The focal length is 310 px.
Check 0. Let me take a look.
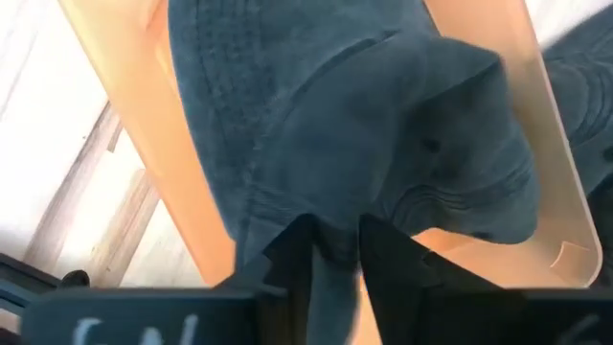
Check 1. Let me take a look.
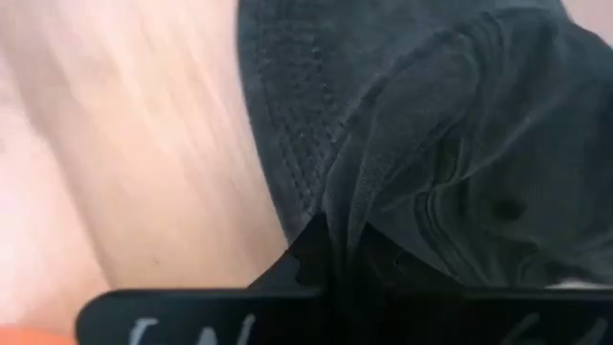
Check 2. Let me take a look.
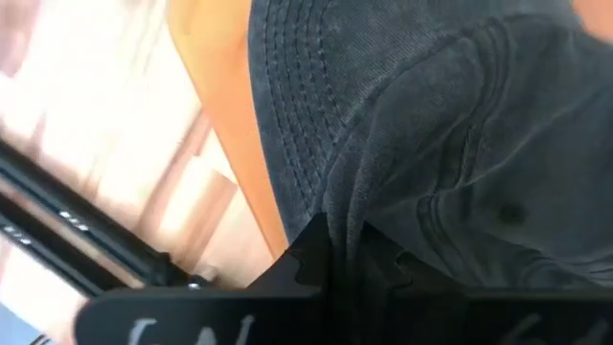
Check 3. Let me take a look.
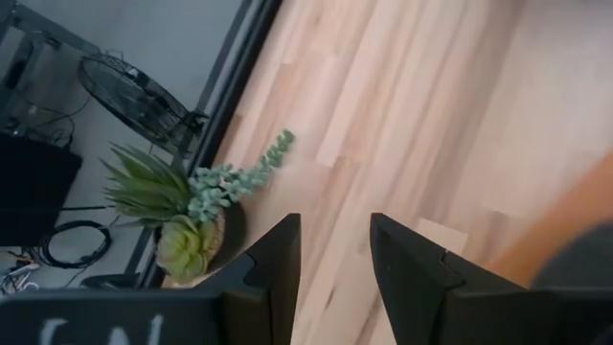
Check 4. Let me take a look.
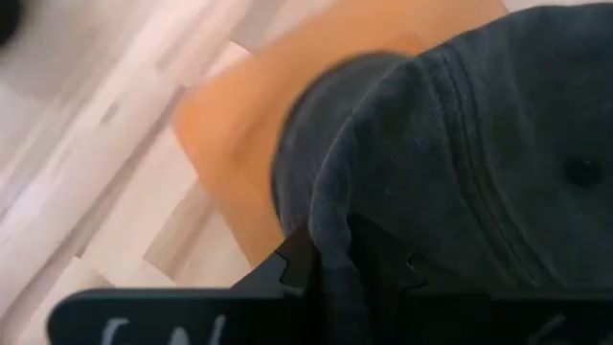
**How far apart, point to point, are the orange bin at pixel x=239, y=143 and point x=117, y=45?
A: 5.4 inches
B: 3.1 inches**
A

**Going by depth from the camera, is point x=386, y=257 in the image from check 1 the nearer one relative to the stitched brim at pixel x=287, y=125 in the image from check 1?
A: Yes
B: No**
A

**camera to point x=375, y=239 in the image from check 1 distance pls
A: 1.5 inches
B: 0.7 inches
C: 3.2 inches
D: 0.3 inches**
C

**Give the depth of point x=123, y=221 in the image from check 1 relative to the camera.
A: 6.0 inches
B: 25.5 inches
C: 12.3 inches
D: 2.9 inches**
A

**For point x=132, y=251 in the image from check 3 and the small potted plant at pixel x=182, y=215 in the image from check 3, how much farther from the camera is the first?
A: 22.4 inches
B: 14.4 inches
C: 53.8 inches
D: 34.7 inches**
C

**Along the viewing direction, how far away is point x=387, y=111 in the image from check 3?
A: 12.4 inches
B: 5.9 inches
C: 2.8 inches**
A

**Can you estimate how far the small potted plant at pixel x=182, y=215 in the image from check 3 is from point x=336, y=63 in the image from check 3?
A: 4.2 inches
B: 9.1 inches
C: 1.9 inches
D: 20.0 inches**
B

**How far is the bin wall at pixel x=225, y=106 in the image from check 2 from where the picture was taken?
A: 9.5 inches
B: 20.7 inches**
A

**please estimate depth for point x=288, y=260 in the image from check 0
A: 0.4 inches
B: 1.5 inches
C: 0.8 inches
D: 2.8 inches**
D

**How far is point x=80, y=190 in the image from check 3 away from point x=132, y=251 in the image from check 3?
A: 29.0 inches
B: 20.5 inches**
A

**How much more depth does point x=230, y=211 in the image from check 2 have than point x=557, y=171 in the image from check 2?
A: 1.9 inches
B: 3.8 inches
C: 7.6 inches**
B

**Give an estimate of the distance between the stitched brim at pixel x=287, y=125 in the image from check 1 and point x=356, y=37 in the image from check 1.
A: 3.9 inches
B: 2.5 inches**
B

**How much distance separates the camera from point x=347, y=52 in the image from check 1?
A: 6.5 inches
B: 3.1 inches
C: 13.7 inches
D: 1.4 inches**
A

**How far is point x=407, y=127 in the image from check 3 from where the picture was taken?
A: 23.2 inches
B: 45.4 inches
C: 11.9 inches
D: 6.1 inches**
C

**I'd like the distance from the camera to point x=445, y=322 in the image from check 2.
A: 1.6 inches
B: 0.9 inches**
A

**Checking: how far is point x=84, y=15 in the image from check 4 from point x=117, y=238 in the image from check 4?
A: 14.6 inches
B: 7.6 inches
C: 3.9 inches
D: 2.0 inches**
B

